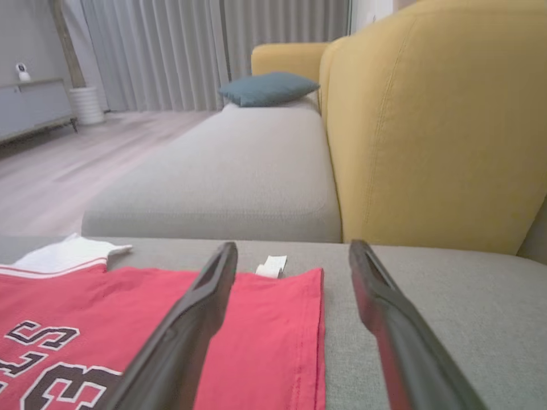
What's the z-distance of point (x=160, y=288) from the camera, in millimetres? Around 299 millimetres
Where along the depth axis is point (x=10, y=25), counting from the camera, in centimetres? Around 256.3 centimetres
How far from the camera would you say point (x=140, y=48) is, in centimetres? Around 352.4 centimetres
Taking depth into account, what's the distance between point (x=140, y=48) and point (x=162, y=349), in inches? Around 166.8 inches
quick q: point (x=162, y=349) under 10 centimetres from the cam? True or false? True
